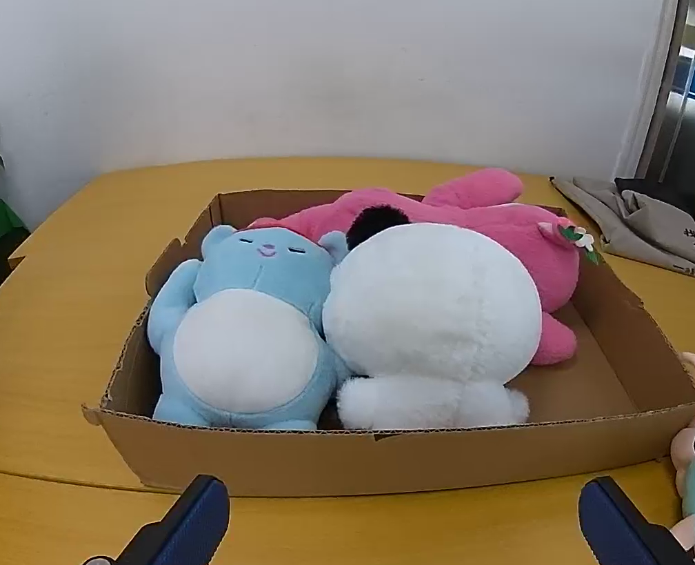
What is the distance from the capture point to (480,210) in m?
0.42

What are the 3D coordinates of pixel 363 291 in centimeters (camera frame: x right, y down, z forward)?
(1.0, 0.6, 26.9)

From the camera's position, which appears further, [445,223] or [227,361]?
[445,223]

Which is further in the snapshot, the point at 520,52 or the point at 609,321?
the point at 520,52

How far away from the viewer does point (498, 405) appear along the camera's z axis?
0.837 ft

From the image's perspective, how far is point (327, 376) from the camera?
0.932ft

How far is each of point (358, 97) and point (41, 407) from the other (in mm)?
797

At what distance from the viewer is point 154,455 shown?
0.23 meters

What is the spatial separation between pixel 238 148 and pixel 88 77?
425 millimetres

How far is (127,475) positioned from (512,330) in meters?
0.30

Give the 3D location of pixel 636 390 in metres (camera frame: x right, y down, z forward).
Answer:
(0.274, 0.094, 0.327)

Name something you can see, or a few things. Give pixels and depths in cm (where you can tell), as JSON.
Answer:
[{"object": "white panda plush", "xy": [430, 321], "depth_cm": 24.7}, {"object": "blue bear plush", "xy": [245, 334], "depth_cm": 26.2}, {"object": "pink rabbit plush", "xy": [499, 231]}, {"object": "shallow cardboard box", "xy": [383, 466], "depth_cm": 23.6}]

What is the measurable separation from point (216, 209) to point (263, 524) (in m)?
0.35

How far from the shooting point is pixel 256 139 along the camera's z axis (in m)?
0.90

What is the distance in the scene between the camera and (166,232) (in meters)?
0.60

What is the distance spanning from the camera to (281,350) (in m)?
0.26

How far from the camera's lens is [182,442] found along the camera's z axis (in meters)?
0.22
